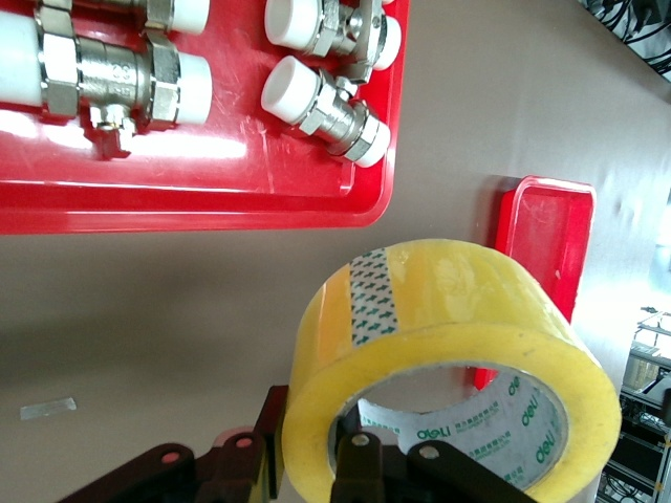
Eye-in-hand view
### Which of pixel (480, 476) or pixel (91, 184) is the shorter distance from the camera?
pixel (480, 476)

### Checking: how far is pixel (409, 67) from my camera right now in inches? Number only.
15.9

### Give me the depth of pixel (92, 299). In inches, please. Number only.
10.5

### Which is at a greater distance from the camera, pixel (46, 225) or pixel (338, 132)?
pixel (338, 132)

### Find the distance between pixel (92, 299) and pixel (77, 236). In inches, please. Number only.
1.7

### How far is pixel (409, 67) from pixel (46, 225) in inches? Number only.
13.4

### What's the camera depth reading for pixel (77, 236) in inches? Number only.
10.0

